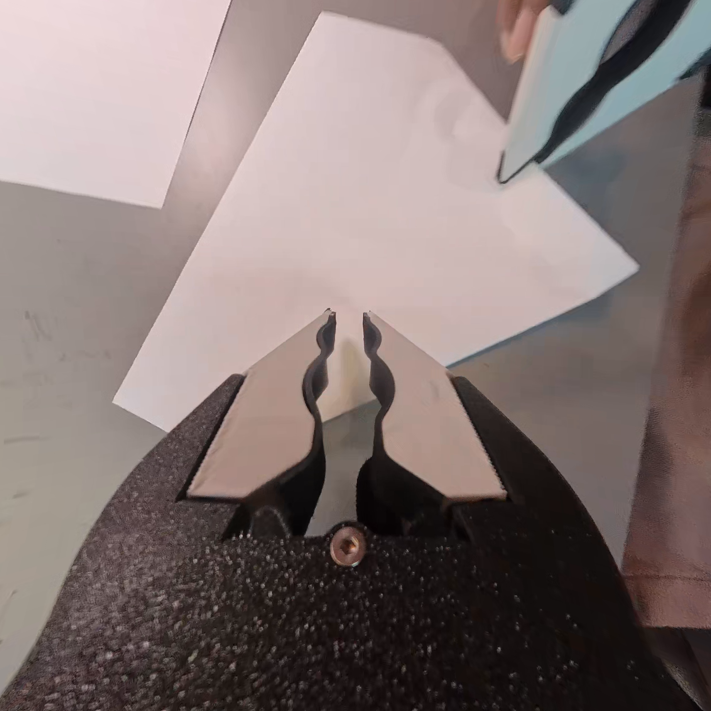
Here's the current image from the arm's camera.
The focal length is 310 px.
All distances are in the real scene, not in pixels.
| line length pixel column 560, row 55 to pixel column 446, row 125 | 0.08 m |
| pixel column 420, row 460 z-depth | 0.07 m |
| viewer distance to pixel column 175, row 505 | 0.06 m |
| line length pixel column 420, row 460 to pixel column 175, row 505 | 0.05 m |
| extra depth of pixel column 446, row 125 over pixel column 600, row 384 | 0.03 m |
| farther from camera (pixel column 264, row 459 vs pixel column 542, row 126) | Pixel column 542, row 126 |
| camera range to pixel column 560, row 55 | 0.11 m |
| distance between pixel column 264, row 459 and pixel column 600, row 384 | 0.17 m |
